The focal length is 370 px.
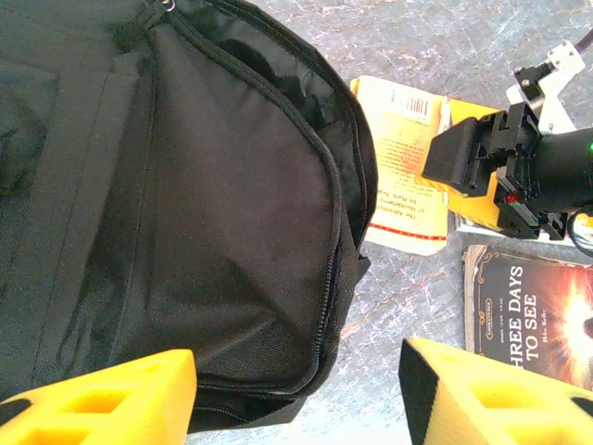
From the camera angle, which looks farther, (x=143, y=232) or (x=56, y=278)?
(x=143, y=232)

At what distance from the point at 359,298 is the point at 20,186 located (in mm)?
270

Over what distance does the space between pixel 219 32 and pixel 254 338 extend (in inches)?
9.13

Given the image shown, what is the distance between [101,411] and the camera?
0.233 feet

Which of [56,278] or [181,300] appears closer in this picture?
[56,278]

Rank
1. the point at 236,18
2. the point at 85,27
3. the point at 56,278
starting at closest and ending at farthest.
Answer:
1. the point at 56,278
2. the point at 85,27
3. the point at 236,18

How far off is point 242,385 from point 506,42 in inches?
21.76

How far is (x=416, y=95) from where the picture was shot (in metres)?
0.392

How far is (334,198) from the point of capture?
0.786 ft

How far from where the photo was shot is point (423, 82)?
17.18 inches

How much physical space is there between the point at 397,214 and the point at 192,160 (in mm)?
201

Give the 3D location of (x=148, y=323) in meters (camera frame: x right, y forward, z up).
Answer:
(-0.081, 0.206, -0.056)

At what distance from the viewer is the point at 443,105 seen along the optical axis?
389mm

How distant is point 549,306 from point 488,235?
0.301ft

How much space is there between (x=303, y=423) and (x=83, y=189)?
0.240 meters

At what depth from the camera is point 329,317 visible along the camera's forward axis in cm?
21.9

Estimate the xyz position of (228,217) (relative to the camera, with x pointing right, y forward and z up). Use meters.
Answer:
(-0.040, 0.230, 0.004)

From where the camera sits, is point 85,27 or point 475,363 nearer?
point 475,363

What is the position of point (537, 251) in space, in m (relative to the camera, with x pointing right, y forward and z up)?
(0.278, 0.408, -0.032)

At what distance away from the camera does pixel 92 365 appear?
19.0 cm

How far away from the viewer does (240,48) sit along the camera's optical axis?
0.286 meters

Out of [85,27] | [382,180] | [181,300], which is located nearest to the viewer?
[181,300]

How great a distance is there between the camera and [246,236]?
229 mm
